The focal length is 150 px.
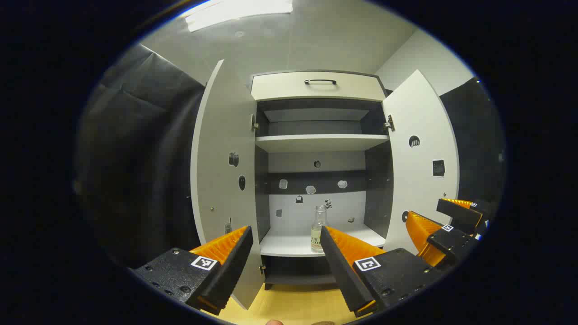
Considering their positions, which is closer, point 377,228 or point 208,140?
point 208,140

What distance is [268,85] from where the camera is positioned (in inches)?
17.99

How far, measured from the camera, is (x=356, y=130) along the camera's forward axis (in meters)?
0.681

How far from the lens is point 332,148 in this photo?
612mm

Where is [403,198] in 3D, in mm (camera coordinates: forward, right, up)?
(322, 350, -116)

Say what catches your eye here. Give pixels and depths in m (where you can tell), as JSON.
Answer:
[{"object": "cabinet", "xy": [318, 85], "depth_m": 0.439}, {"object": "bottle", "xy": [318, 228]}, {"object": "pale wooden bench", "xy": [293, 307]}]

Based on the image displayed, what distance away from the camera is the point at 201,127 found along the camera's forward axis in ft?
0.621

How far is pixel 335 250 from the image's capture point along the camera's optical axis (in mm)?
92

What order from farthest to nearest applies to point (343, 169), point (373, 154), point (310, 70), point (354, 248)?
point (343, 169)
point (373, 154)
point (310, 70)
point (354, 248)

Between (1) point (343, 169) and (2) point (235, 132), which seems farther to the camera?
(1) point (343, 169)

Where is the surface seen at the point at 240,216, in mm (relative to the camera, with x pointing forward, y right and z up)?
(313, -116, -143)

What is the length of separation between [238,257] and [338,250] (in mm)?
80

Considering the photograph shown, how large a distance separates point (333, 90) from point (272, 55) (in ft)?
3.043

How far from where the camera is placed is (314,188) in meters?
0.665

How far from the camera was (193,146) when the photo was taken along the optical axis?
0.610ft

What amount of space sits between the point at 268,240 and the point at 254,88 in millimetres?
685

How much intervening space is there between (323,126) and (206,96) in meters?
0.597

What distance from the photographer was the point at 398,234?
0.985 ft
